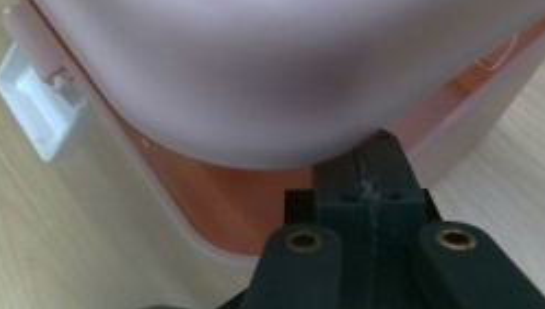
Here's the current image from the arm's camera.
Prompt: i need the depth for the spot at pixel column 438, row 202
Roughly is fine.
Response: 24 centimetres

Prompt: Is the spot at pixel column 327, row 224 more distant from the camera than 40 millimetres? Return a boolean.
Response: True

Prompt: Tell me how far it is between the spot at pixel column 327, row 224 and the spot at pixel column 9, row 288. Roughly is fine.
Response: 24 centimetres

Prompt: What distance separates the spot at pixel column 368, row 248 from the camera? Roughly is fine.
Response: 8 centimetres

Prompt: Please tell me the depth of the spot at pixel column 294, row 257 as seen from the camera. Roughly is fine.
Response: 7 centimetres

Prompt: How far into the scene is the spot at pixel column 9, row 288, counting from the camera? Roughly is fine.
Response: 26 centimetres

